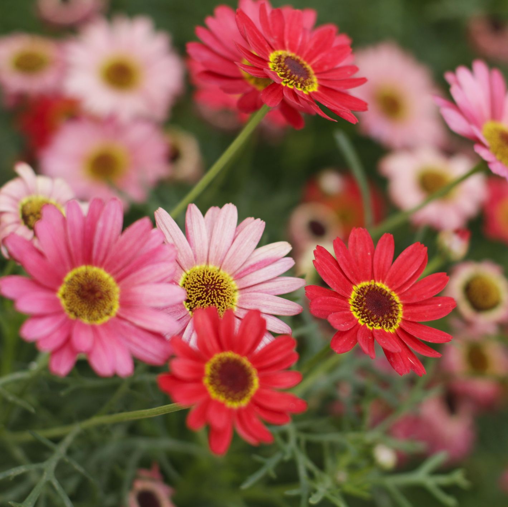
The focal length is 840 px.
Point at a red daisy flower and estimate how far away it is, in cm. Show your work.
Position in the image: (380, 299)
Endpoints: (316, 247), (440, 355)
Apparent span = sqrt((440 - 316)^2 + (355 - 247)^2) = 164 px
True span ≈ 3.9 cm
Distance = focal length * true span / apparent span = 840 * 3.9 / 164 = 20.0 cm
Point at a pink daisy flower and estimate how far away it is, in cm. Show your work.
Position in the image: (228, 268)
Endpoints: (155, 214), (294, 314)
Apparent span = sqrt((294 - 155)^2 + (314 - 214)^2) = 171 px
True span ≈ 4.0 cm
Distance = focal length * true span / apparent span = 840 * 4.0 / 171 = 19.6 cm
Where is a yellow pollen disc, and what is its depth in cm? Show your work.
Position in the image: (89, 294)
Endpoints: (63, 280), (117, 310)
Apparent span = sqrt((117 - 63)^2 + (310 - 280)^2) = 62 px
True span ≈ 1.3 cm
Distance = focal length * true span / apparent span = 840 * 1.3 / 62 = 17.6 cm
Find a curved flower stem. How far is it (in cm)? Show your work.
Position in the image: (96, 423)
Endpoints: (3, 435), (185, 406)
Apparent span = sqrt((185 - 3)^2 + (435 - 406)^2) = 184 px
True span ≈ 4.5 cm
Distance = focal length * true span / apparent span = 840 * 4.5 / 184 = 20.5 cm
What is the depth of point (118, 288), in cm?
18.7
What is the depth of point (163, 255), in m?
0.176
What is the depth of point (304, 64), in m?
0.218
